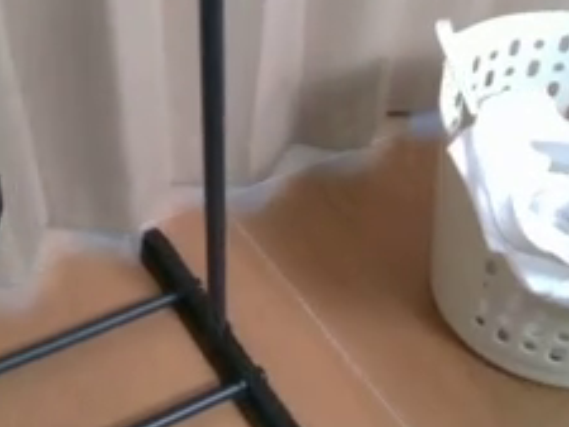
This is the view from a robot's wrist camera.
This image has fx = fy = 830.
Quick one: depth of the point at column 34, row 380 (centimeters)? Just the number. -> 99.7
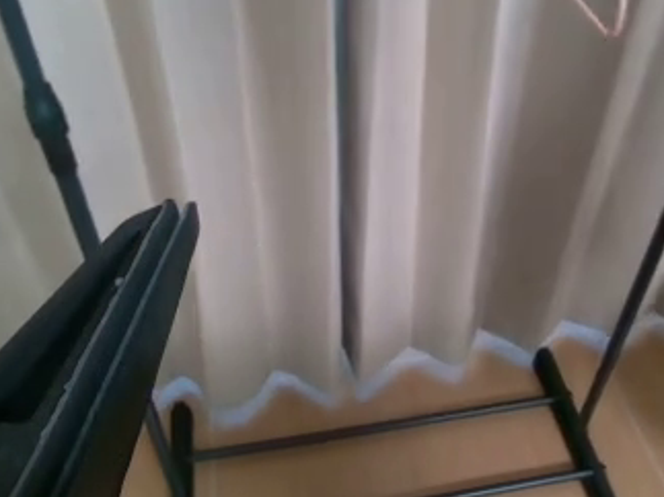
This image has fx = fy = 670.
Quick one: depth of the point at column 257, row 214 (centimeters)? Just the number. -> 110.2
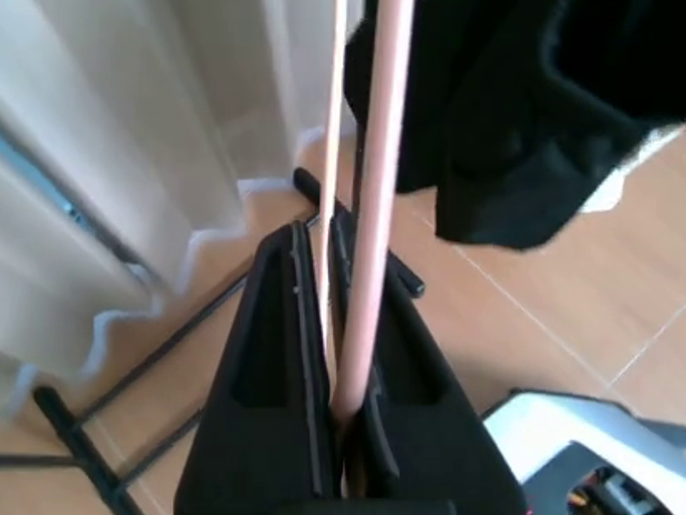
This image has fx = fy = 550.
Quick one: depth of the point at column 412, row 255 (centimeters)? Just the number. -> 125.3
